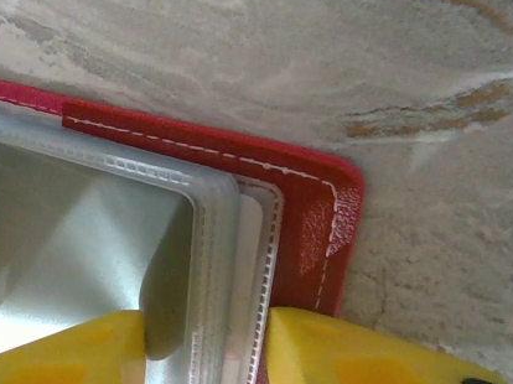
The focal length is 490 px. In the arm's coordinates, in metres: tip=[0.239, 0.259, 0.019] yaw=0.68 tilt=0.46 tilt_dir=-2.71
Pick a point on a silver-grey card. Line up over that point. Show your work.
Silver-grey card: pixel (66, 239)
Spot straight below the gripper: (209, 329)
Error right in the image ≈ -0.028 m
Error up in the image ≈ 0.016 m
Image right, in the arm's axes = (cos(yaw), sin(yaw)) = (cos(0.68), sin(0.68)) = (0.778, 0.629)
Image up, in the arm's axes = (-sin(yaw), cos(yaw)) = (-0.629, 0.778)
Move = error right × image right + error up × image up = -0.028 × (0.778, 0.629) + 0.016 × (-0.629, 0.778) = (-0.032, -0.005) m
Target = tip + move = (0.239, 0.259) + (-0.032, -0.005) = (0.207, 0.254) m
Distance to move = √((-0.032)² + (-0.005)²) = 0.032 m
Already lined up (within 0.02 m)? 0.032 ≥ 0.02, so no
